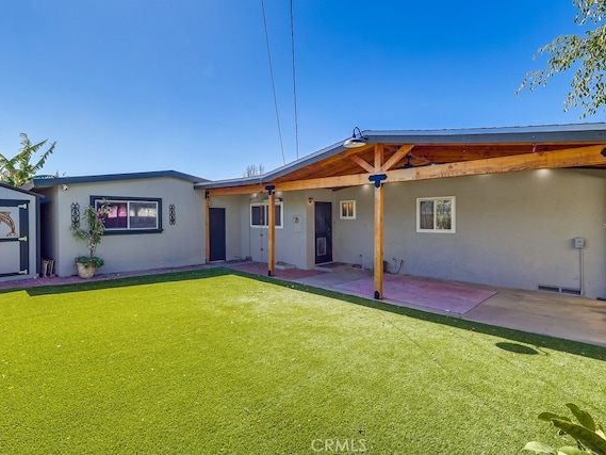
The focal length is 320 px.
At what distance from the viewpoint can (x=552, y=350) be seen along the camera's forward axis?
4403mm

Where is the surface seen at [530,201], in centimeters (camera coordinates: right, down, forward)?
(546, -61, 788)

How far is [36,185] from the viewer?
8.89 m

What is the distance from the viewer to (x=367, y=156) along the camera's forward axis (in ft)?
25.7

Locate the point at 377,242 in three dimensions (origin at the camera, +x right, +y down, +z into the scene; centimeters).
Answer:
(157, 32, 685)

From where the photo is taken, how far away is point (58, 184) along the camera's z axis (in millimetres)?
8934

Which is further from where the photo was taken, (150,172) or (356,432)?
(150,172)

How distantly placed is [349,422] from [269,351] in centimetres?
167

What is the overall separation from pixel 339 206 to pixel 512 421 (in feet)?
31.0

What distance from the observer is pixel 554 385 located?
3.46m

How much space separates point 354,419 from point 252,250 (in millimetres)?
10466

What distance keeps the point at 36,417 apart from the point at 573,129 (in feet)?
21.4

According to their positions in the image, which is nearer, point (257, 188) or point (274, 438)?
point (274, 438)

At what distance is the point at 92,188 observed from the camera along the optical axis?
961cm

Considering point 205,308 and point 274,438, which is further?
point 205,308

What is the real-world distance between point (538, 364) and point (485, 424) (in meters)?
1.69

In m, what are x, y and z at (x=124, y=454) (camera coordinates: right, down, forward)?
(-1.32, 1.68, 2.32)

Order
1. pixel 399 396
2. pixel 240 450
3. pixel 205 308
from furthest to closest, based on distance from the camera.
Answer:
1. pixel 205 308
2. pixel 399 396
3. pixel 240 450

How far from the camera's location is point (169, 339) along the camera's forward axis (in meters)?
4.57

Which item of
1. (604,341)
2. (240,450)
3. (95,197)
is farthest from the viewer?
(95,197)

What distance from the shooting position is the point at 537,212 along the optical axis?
25.6 ft

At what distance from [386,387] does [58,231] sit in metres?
9.95

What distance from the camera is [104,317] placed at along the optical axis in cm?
553
